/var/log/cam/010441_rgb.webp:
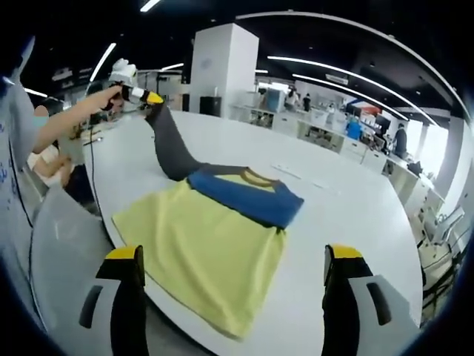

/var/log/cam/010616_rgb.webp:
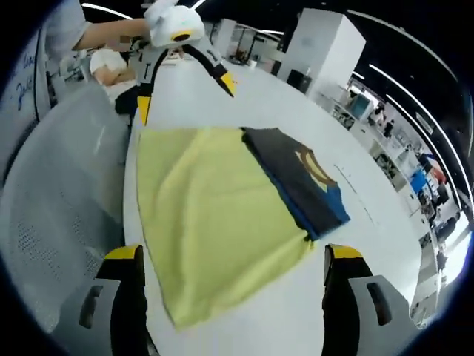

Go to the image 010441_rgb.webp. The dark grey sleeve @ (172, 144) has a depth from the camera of 43 cm.
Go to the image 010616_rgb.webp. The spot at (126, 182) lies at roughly 22 cm from the camera.
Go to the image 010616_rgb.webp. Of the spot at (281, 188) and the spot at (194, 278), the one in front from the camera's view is the spot at (194, 278).
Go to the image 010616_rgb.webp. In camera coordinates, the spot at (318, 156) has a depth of 44 cm.
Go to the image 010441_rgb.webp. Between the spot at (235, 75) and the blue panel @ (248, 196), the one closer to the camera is the blue panel @ (248, 196).
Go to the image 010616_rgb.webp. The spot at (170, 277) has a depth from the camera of 15 cm.
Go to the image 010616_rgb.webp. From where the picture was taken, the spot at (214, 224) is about 22 cm away.
